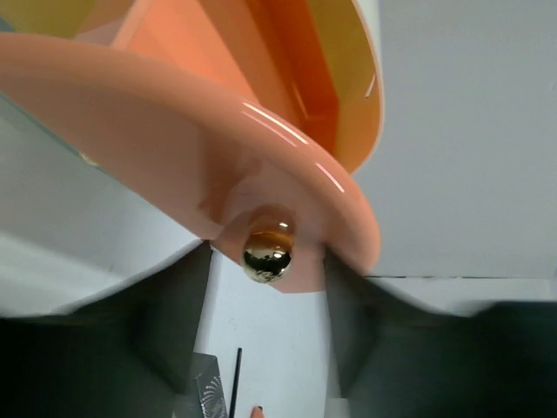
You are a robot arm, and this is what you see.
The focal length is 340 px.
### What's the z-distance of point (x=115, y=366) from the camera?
Point (x=115, y=366) sits about 5.9cm away.

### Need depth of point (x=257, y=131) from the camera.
Around 8.4cm.

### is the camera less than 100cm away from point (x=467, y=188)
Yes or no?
Yes

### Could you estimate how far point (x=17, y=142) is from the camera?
Roughly 24.7cm from the viewpoint.

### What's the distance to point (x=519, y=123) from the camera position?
Estimated at 48.3cm.

